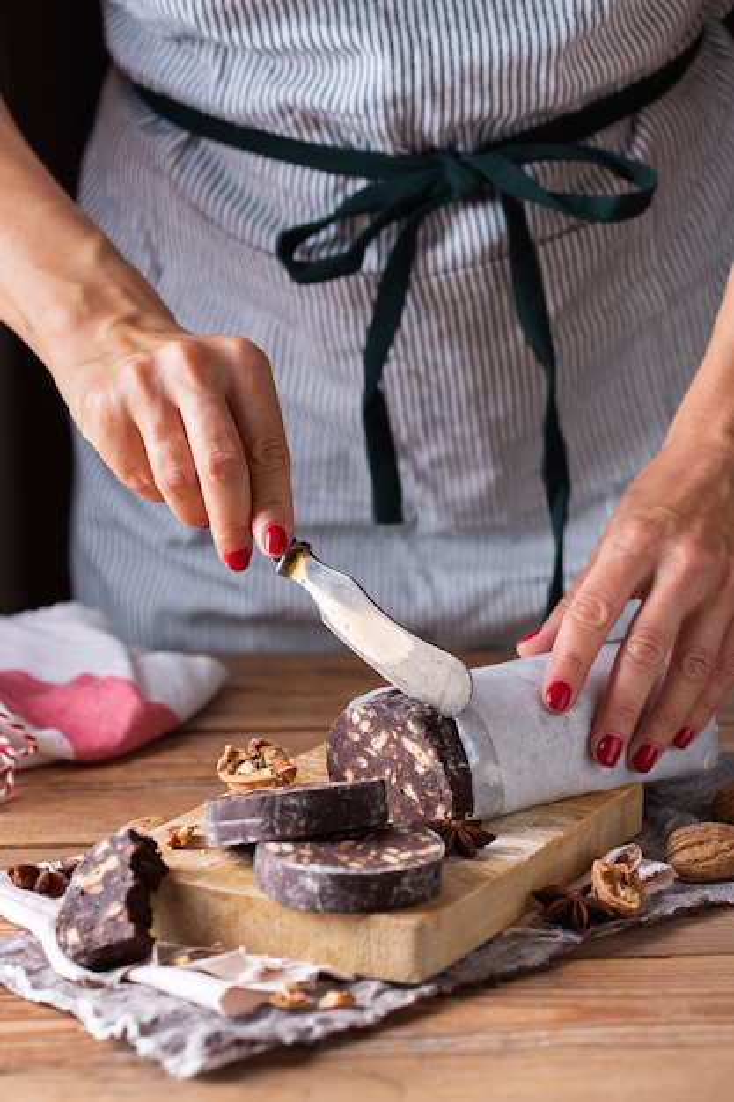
**Question:** So how long's the star anise at (x=572, y=907) in centimeters?
**Answer:** 3.1

**Question:** So how long's the chocolate salami slice at (x=352, y=870) in centimeters?
**Answer:** 6.4

**Question:** So how long's the walnut half at (x=256, y=766) in centimeters?
**Answer:** 3.1

**Question:** What gripper opening do I need for the knife in centimeters?
**Answer:** 1.9

**Question:** Judging by the image, how wide do you think the white paper wrapper at (x=550, y=740) is in centimeters?
**Answer:** 5.6

**Question:** How far into the scene is the walnut half at (x=256, y=766), counting from the camera in centimeters?
**Answer:** 101.4

